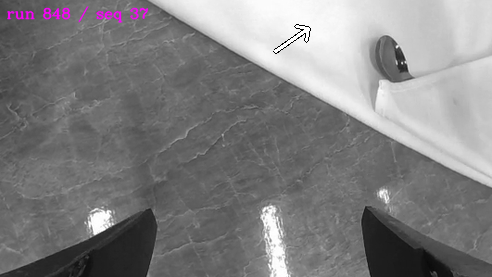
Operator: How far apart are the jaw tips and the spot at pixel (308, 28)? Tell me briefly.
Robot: The straight-line distance between the gripper tips and the spot at pixel (308, 28) is 10.7 inches.
